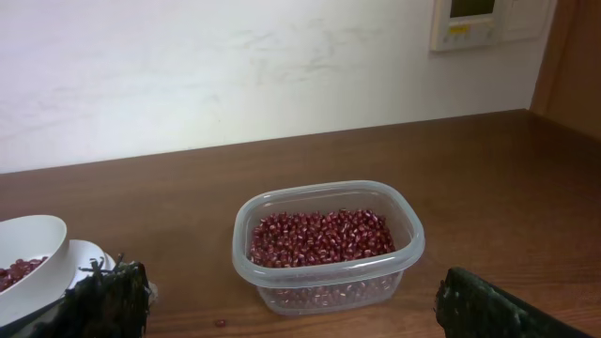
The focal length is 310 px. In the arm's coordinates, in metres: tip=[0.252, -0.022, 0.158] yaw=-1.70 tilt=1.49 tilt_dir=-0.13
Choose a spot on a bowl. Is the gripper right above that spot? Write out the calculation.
Bowl: pixel (293, 287)
Spot straight below the gripper: below the image
Gap right in the image ≈ -0.014 m
Gap up in the image ≈ 0.087 m
Image right, in the arm's axes = (cos(yaw), sin(yaw)) = (cos(-1.70), sin(-1.70)) = (-0.129, -0.992)
Image up, in the arm's axes = (-sin(yaw), cos(yaw)) = (0.992, -0.129)
Move = gap right × image right + gap up × image up = -0.014 × (-0.129, -0.992) + 0.087 × (0.992, -0.129) = (0.088, 0.003) m
Target = tip + move = (0.252, -0.022) + (0.088, 0.003) = (0.340, -0.019) m
Length of the move = √(0.088² + 0.003²) = 0.088 m
Lined up (within 0.02 m)? 0.088 ≥ 0.02, so no
